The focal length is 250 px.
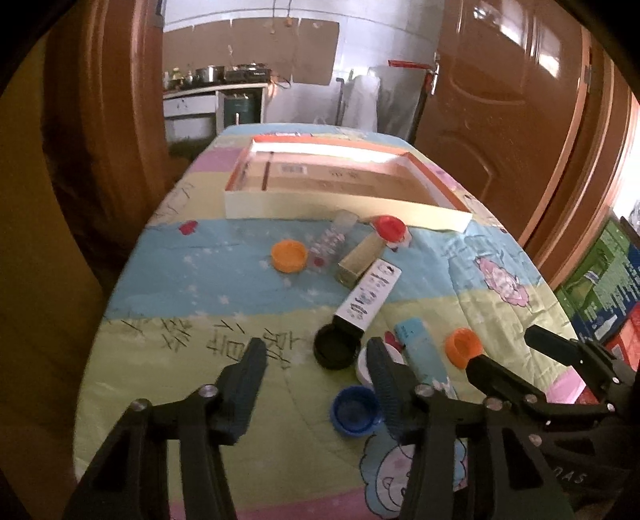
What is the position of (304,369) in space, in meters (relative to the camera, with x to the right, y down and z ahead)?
(-0.008, 0.056, 0.146)

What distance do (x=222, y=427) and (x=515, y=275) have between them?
1.134 ft

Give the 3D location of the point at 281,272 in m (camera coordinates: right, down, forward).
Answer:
(-0.029, -0.006, 0.199)

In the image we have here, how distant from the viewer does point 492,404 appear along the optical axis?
2.43 inches

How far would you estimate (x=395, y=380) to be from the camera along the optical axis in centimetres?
8.2

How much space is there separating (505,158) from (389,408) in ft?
2.677

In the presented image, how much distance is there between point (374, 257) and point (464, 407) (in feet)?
0.520

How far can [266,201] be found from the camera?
0.763ft

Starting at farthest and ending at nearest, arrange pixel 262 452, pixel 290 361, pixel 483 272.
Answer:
1. pixel 483 272
2. pixel 290 361
3. pixel 262 452

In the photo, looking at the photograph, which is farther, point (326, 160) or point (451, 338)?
point (326, 160)

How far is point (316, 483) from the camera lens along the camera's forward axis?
0.098 m

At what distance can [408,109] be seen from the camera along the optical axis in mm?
1189

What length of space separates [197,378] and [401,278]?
7.15 inches

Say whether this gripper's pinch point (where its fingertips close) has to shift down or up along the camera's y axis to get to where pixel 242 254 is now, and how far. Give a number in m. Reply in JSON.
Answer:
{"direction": "up", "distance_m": 0.057}

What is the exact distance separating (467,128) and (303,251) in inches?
36.07

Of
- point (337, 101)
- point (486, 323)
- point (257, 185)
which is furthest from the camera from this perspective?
point (337, 101)

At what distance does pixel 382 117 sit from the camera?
4.938 feet

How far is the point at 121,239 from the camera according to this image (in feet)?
0.636

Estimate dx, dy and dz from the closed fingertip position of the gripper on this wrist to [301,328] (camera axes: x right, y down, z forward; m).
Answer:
(-0.010, -0.001, 0.036)

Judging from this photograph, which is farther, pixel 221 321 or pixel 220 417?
pixel 221 321

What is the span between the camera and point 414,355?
0.151 m

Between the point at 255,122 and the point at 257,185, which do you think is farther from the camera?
the point at 255,122

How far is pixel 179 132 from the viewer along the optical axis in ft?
4.973

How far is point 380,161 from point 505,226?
47.1 cm

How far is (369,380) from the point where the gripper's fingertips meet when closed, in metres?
0.040

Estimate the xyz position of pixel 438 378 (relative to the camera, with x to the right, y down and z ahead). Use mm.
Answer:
(80, 65, 138)

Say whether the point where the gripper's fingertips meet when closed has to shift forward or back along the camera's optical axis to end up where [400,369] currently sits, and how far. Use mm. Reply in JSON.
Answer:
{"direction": "back", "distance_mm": 43}
